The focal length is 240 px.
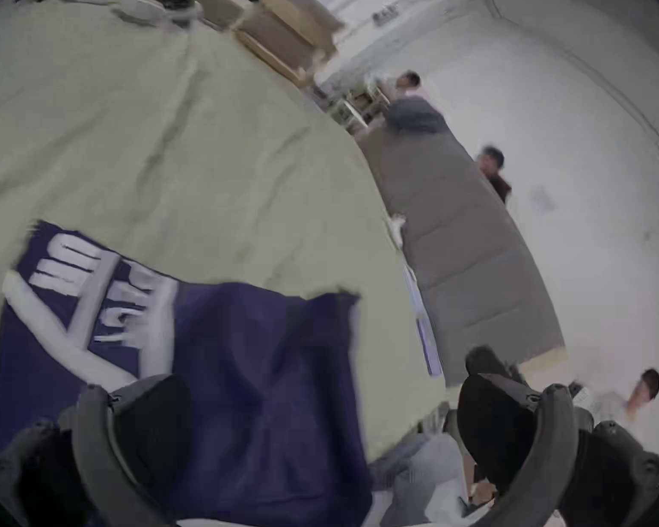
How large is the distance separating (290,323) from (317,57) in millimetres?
1421

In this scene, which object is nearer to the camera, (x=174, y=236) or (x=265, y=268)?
(x=174, y=236)

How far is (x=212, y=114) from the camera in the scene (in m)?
0.330

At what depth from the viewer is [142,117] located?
214mm

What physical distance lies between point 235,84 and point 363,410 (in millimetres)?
704

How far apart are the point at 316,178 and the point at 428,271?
0.468 metres

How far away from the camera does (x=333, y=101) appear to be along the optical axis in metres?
2.710

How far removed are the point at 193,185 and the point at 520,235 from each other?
0.803 metres

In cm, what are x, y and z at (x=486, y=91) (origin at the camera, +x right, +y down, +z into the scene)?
(178.0, -195.3, 192.1)

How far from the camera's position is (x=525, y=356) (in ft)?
1.641

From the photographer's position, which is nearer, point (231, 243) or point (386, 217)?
point (231, 243)

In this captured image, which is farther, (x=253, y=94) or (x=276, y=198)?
(x=253, y=94)

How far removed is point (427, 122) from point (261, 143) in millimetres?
743

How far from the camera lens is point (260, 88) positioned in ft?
1.766

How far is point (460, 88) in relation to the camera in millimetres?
2153

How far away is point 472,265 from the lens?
66.1 cm

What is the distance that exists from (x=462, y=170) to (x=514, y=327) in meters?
0.545

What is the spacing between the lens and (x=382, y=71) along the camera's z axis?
2827 millimetres

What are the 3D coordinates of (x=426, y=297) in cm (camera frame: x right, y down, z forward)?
(31.2, 10.8, 74.0)

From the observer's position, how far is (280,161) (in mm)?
441

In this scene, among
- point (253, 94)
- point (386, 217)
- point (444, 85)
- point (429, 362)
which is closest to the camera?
point (253, 94)

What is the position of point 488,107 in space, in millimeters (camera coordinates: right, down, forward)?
(1703, -1679, 1894)

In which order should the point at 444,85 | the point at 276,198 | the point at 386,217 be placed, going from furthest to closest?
the point at 444,85, the point at 386,217, the point at 276,198
